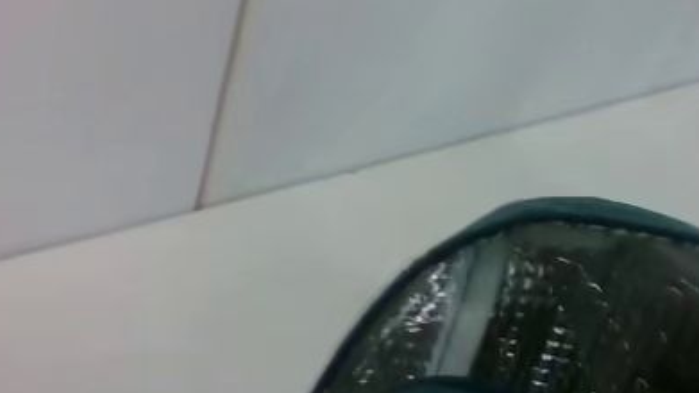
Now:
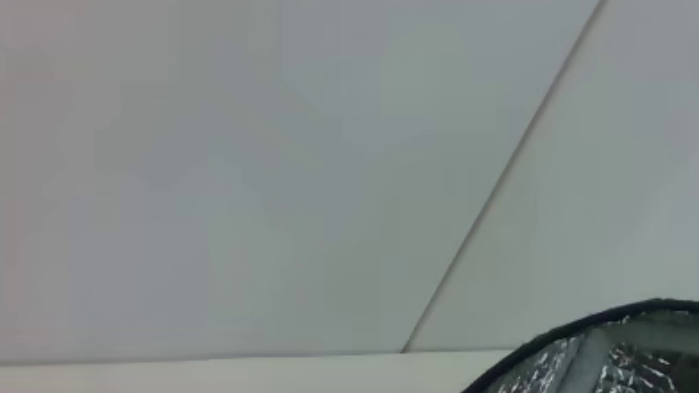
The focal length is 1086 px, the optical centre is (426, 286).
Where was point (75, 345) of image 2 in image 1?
out of view
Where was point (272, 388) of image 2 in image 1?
[46, 286]
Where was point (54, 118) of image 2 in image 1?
out of view
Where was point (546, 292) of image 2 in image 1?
[347, 108]
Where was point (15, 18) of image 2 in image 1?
out of view
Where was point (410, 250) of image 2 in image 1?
[168, 102]
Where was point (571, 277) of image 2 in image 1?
[371, 87]
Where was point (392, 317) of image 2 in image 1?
[175, 174]
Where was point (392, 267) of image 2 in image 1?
[153, 123]
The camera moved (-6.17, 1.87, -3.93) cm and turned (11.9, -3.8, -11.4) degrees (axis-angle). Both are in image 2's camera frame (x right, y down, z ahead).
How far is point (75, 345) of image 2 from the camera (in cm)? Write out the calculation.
Match in image 1: out of view, so can't triangulate
Depth ≈ 44.6 cm
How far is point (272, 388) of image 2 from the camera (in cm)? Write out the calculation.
Match in image 1: (46, 286)
Lens distortion: small
Corrected for the turn = (46, 286) rotated by (-11.9, 3.8, 11.4) degrees = (105, 442)
Parallax in x = 105 - 272 = -167 px
Pixels from centre = 105 - 426 = -321 px
Depth = (focal length * move right - pixels from centre * move ahead) / parallax = (1086 * (-6.17) - (-321) * (-3.93)) / (-167) = (-6700.62 - 1261.53) / (-167) = -7962.15 / (-167) = 47.7 cm
